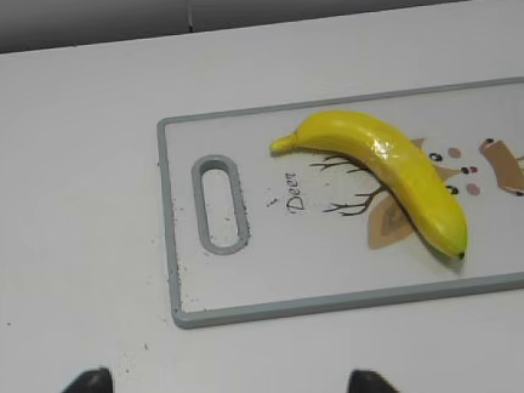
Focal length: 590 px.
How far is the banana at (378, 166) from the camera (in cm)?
49.9
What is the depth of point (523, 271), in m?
0.441
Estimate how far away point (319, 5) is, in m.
0.670
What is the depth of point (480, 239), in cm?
45.9
